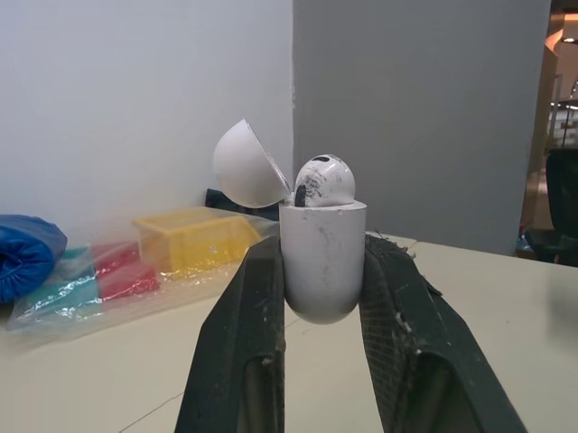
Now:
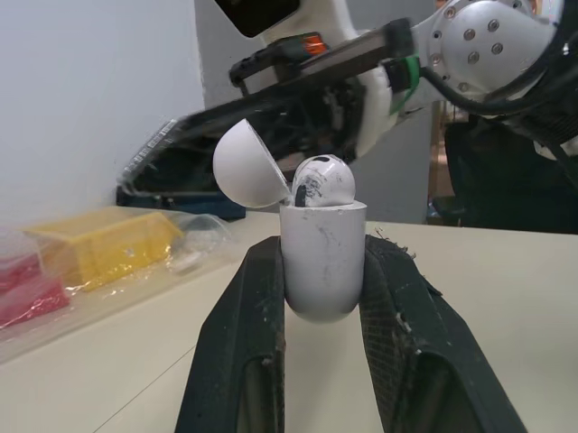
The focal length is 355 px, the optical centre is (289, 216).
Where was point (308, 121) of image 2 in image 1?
moved
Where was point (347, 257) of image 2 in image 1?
moved
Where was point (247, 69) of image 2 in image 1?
moved
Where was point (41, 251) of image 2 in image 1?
[141, 240]
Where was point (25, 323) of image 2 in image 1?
[126, 298]
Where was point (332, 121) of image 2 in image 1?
moved
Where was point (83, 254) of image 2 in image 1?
[176, 246]
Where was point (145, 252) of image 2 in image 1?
[227, 250]
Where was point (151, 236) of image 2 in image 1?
[233, 237]
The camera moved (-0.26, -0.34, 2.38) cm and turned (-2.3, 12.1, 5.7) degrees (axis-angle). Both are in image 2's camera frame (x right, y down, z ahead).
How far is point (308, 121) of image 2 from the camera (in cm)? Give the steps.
Match in image 1: it moved, so can't triangulate
Depth ≈ 15.2 cm
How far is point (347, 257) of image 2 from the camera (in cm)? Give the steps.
Match in image 1: it moved, so can't triangulate
Depth ≈ 8.0 cm
